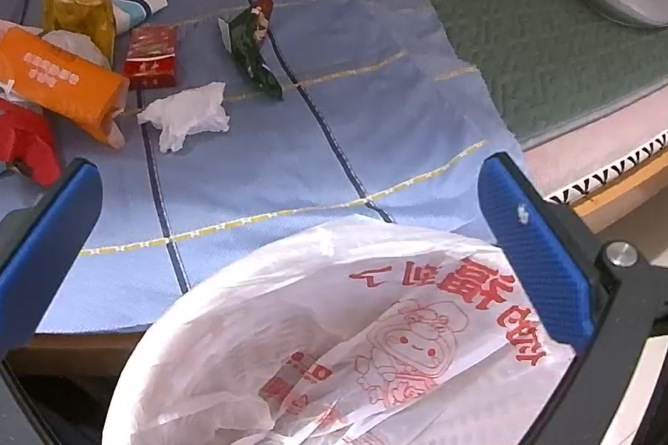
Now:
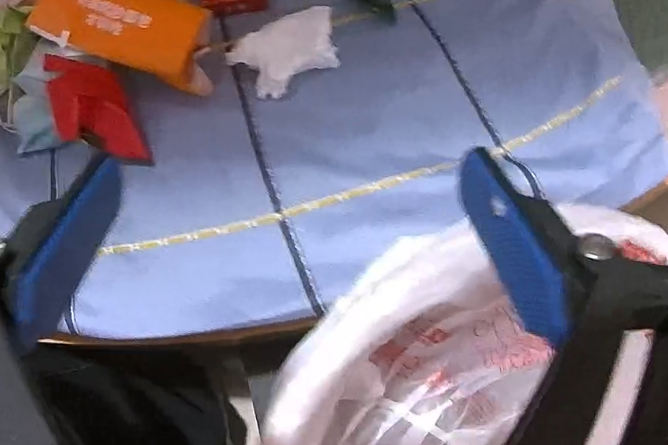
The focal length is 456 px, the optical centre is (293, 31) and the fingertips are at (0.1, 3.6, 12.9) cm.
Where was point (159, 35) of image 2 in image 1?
[85, 91]
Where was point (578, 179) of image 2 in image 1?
[437, 223]
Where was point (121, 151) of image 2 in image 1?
[44, 181]
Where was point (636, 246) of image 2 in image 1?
[489, 268]
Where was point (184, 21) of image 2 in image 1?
[106, 82]
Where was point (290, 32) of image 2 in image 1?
[190, 100]
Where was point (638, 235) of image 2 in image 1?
[495, 259]
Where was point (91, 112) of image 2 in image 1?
[24, 147]
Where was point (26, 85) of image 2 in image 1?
out of view
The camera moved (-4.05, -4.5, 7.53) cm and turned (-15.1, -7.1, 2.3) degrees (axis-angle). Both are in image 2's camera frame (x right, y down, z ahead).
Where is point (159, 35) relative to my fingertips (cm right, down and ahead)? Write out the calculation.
Match in image 1: (85, 91)
Lens distortion: too large to triangulate
Depth ~ 31.8 cm
Right of the camera ~ -9.6 cm
Down from the camera ~ 0.3 cm
Offset = (right, down, depth) - fingertips = (-9.6, 0.3, 31.8) - (0.1, 3.6, 12.9) = (-9.7, -3.3, 18.9) cm
Between the fingers? no
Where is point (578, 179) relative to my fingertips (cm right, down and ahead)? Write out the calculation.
Match in image 1: (437, 223)
Lens distortion: too large to triangulate
Depth ~ 26.5 cm
Right of the camera ~ 20.3 cm
Down from the camera ~ 10.5 cm
Offset = (right, down, depth) - fingertips = (20.3, 10.5, 26.5) - (0.1, 3.6, 12.9) = (20.2, 6.9, 13.6) cm
Between the fingers? no
